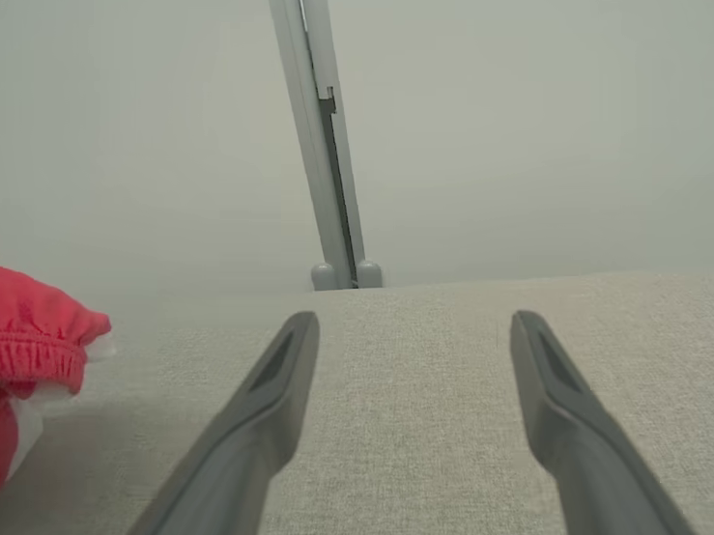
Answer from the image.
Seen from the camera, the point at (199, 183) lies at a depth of 75 cm.
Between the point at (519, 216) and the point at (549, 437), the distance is 67 cm.
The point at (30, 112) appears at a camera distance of 73 cm.
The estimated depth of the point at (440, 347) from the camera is 34 cm.
